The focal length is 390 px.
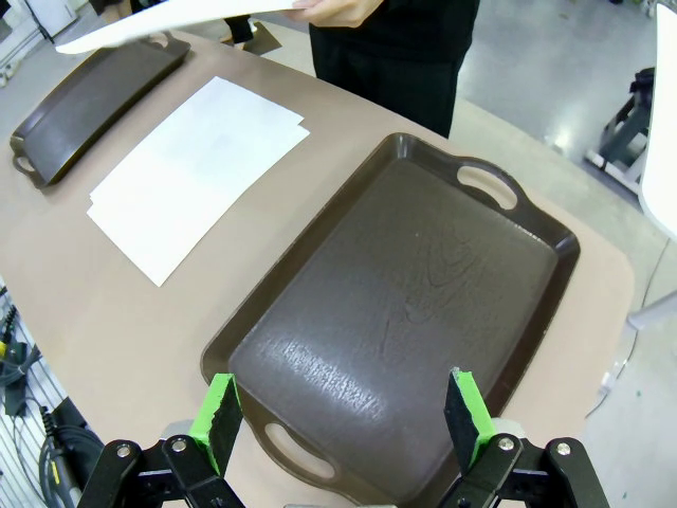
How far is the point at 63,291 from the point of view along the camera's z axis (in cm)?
41.9

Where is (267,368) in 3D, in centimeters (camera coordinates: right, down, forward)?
(-6.1, 9.8, 35.7)

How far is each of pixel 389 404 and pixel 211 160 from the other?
1.177 ft

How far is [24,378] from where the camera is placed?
1.360 feet

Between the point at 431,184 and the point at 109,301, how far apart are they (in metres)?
0.397

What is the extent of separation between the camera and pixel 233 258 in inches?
16.10

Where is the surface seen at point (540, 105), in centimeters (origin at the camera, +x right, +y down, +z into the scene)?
(93.4, -72.0, 144.5)

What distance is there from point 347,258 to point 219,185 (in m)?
0.186

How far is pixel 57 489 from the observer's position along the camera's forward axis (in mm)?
333

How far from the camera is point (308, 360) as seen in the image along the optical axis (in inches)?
14.02

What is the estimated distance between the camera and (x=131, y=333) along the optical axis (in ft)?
1.275

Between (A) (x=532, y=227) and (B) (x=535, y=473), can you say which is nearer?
(B) (x=535, y=473)

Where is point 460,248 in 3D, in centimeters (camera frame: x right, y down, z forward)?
(13.5, -1.9, 38.7)

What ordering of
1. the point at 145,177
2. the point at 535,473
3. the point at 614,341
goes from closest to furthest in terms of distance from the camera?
the point at 535,473, the point at 614,341, the point at 145,177

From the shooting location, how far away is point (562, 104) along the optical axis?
142.4 cm

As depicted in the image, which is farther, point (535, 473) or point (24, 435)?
point (24, 435)

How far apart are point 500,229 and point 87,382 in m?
0.501

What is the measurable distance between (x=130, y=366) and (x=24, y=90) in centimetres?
231.9

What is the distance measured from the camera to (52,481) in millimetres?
340

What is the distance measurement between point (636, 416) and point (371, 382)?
1.199 m

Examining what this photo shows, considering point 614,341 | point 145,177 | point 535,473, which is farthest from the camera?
point 145,177

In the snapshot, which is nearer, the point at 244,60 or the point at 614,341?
the point at 614,341

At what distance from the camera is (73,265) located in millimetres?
433
